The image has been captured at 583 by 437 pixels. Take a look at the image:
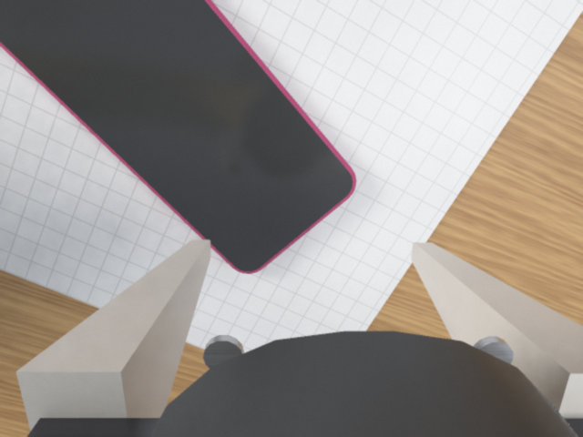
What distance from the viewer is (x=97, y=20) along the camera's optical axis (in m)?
0.159

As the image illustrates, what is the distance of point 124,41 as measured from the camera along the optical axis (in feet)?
0.533

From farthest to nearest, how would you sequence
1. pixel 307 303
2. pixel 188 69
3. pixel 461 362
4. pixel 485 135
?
pixel 307 303
pixel 485 135
pixel 188 69
pixel 461 362

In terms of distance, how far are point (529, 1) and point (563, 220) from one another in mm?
106

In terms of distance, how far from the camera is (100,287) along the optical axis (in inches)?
8.16

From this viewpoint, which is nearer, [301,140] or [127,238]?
[301,140]

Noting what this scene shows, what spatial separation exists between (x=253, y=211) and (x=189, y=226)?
0.031 metres

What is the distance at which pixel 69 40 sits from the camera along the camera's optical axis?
0.161 metres

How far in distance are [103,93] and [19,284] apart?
109 millimetres

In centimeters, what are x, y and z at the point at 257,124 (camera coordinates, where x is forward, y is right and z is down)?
(17.6, -1.5, -4.0)

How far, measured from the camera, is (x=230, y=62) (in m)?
0.167

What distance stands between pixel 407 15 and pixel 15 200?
19.3cm

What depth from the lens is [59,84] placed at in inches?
6.56

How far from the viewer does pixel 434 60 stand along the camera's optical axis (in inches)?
7.01

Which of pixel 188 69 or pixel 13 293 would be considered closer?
pixel 188 69

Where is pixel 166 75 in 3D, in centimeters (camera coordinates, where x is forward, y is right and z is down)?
(16.7, -5.1, -5.9)

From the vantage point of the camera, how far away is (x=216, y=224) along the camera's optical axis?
19.0 centimetres
